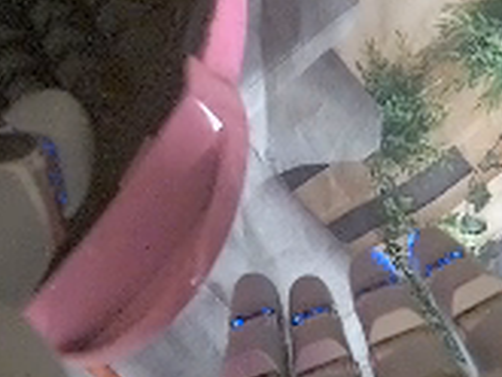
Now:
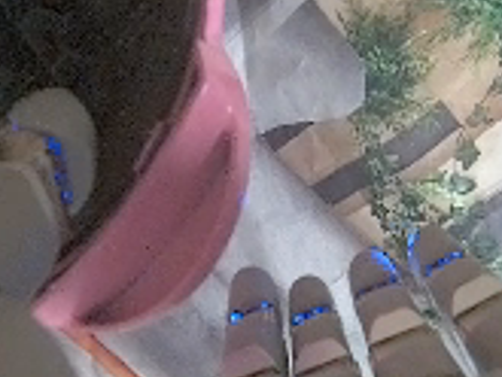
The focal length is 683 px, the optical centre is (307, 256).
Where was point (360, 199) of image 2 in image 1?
[374, 237]
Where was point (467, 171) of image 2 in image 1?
[478, 213]
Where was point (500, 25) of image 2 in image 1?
out of view
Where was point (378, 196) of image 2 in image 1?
[392, 235]
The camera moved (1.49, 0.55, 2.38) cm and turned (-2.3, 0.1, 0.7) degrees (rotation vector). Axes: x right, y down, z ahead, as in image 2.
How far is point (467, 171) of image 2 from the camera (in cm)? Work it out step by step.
In image 1: (478, 213)
Lens distortion: small, but non-square pixels can throw off triangulation
Estimated depth: about 62.6 cm
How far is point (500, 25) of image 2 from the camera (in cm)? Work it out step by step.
In image 1: out of view, so can't triangulate
Estimated depth: about 54.6 cm
